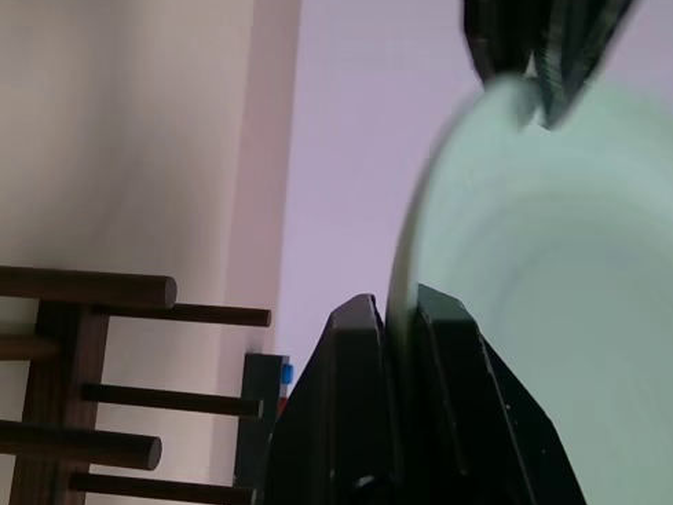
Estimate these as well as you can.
The point at column 564, row 187 is at a depth of 0.151 metres.
Measured point to point, the point at column 664, row 182 and the point at column 571, row 77 are 0.058 metres apart.
The range from the camera to the point at column 427, row 200 is 0.097 metres.
A straight line from the point at column 534, row 135 to the point at column 6, row 380 would be 0.214 metres long.
The depth gap between the point at column 664, row 182 and the farther point at column 6, row 380 is 0.045 metres.
The depth at the point at column 514, row 248 is 0.136 metres.
The real-world distance between the point at column 564, row 187 and the point at column 514, row 248 is approximately 0.029 metres.
